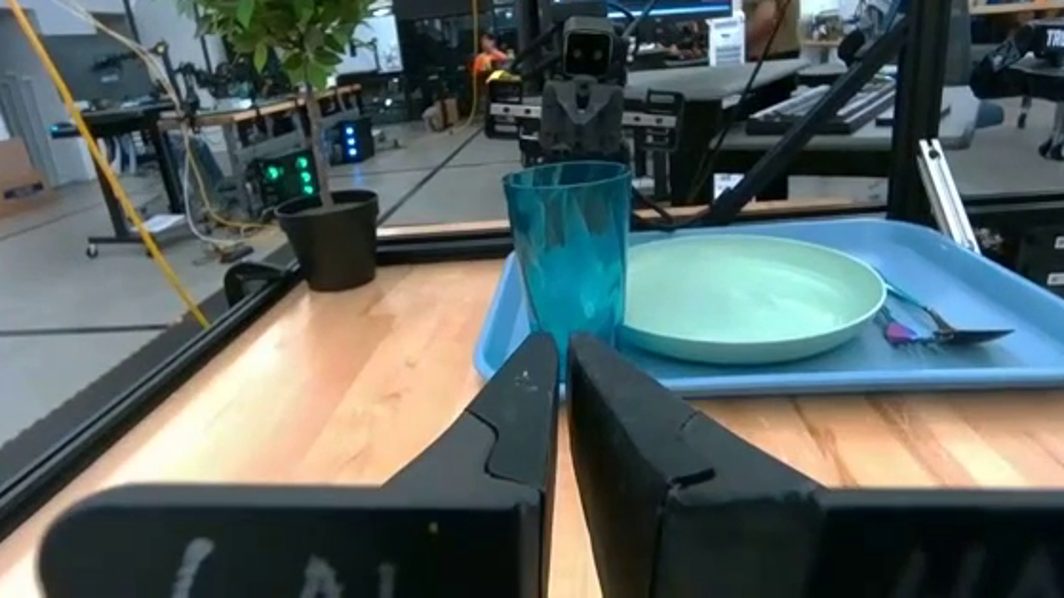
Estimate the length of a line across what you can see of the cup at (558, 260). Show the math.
True size ≈ 7.3 cm
Opposite edges: (521, 267), (624, 250)
Size in pixels = sqrt((624 - 521)^2 + (267 - 250)^2) = 104 px
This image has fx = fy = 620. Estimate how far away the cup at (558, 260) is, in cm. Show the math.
Depth = focal length * true size / size in pixels = 620 * 7.3 / 104 = 43.5 cm
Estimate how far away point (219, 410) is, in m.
0.490
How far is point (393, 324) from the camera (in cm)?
61.8
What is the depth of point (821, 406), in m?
0.410
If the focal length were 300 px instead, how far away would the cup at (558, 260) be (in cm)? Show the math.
Depth = focal length * true size / size in pixels = 300 * 7.3 / 104 = 21.1 cm
